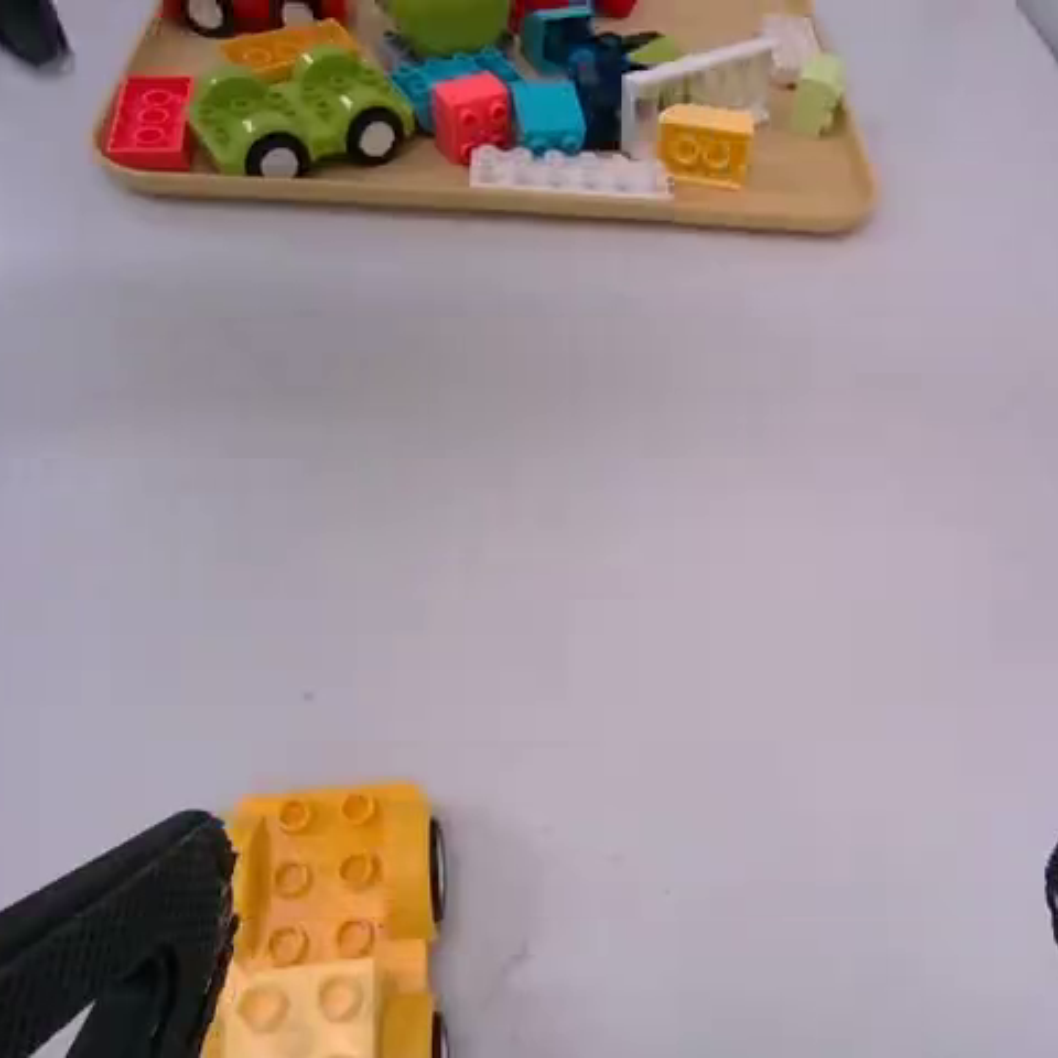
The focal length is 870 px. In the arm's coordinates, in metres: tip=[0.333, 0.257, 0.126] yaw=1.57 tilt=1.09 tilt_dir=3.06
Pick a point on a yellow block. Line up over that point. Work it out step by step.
Yellow block: pixel (706, 142)
Spot straight below the gripper: (567, 1038)
Offset right in the image ≈ 0.050 m
Offset up in the image ≈ 0.385 m
Image right, in the arm's axes = (cos(yaw), sin(yaw)) = (cos(1.57), sin(1.57)) = (0.001, 1.000)
Image up, in the arm's axes = (-sin(yaw), cos(yaw)) = (-1.000, 0.001)
Move = offset right × image right + offset up × image up = 0.050 × (0.001, 1.000) + 0.385 × (-1.000, 0.001) = (-0.385, 0.050) m
Target = tip + move = (0.333, 0.257) + (-0.385, 0.050) = (-0.052, 0.307) m
Length of the move = √((-0.385)² + 0.050²) = 0.388 m
Lined up already (within 0.02 m)? 0.388 ≥ 0.02, so no
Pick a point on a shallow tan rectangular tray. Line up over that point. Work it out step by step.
Shallow tan rectangular tray: pixel (807, 186)
Spot straight below the gripper: (567, 1038)
Offset right in the image ≈ 0.108 m
Offset up in the image ≈ 0.391 m
Image right, in the arm's axes = (cos(yaw), sin(yaw)) = (cos(1.57), sin(1.57)) = (0.001, 1.000)
Image up, in the arm's axes = (-sin(yaw), cos(yaw)) = (-1.000, 0.001)
Move = offset right × image right + offset up × image up = 0.108 × (0.001, 1.000) + 0.391 × (-1.000, 0.001) = (-0.391, 0.108) m
Target = tip + move = (0.333, 0.257) + (-0.391, 0.108) = (-0.058, 0.365) m
Length of the move = √((-0.391)² + 0.108²) = 0.406 m
Lined up already (within 0.02 m)? 0.406 ≥ 0.02, so no
